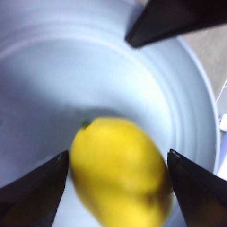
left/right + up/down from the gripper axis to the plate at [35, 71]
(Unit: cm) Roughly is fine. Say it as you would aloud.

Seven centimetres to the left and four centimetres up.

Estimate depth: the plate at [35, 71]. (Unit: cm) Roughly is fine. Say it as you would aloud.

Seventeen centimetres.

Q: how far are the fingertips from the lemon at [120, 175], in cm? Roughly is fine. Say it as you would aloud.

Two centimetres.

